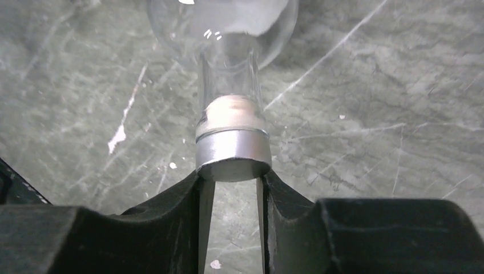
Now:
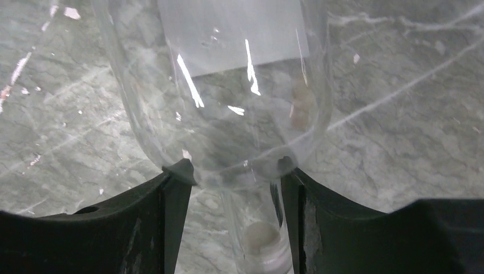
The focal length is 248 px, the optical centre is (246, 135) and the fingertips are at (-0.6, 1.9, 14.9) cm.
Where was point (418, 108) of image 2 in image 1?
[411, 5]
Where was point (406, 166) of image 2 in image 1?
[424, 56]
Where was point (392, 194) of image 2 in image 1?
[424, 87]
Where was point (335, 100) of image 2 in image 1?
[333, 25]
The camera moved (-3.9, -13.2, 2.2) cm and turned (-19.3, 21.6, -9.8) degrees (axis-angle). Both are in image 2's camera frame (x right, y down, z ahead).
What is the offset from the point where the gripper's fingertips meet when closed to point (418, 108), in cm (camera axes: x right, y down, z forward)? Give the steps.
In image 1: (411, 5)
Lens distortion: small
Corrected for the turn = (411, 5) rotated by (19.3, -21.6, 9.8) degrees = (346, -60)
Parallax in y = -60 - 108 = -168 px
Pixels from centre = -60 - 135 = -195 px
Depth = (focal length · move down - pixels from centre · move ahead) / parallax = (248 · (-13.2) - (-195) · 2.2) / (-168) = (-3273.6 - (-429)) / (-168) = -2844.6 / (-168) = 16.9 cm
Right of the camera = (x - centre x) · depth / focal length = (418 - 246) · 16.9 / 248 = 11.7 cm
Down from the camera = (y - centre y) · depth / focal length = (108 - 135) · 16.9 / 248 = -1.8 cm
From the fingertips = (right, down, depth) - fingertips = (11.7, -1.8, 16.9) - (-0.6, 1.9, 14.9) = (12.3, -3.7, 2.0) cm
Would closing now pinch that exact spot? no
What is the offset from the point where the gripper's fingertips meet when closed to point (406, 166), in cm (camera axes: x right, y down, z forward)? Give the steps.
In image 1: (424, 56)
Lens distortion: small
Corrected for the turn = (424, 56) rotated by (19.3, -21.6, 9.8) degrees = (339, 0)
Parallax in y = 0 - 166 = -166 px
Pixels from centre = 0 - 135 = -135 px
Depth = (focal length · move down - pixels from centre · move ahead) / parallax = (248 · (-13.2) - (-135) · 2.2) / (-166) = (-3273.6 - (-297)) / (-166) = -2976.6 / (-166) = 17.9 cm
Right of the camera = (x - centre x) · depth / focal length = (406 - 246) · 17.9 / 248 = 11.5 cm
Down from the camera = (y - centre y) · depth / focal length = (166 - 135) · 17.9 / 248 = 2.2 cm
From the fingertips = (right, down, depth) - fingertips = (11.5, 2.2, 17.9) - (-0.6, 1.9, 14.9) = (12.1, 0.3, 3.0) cm
Would closing now pinch that exact spot? no
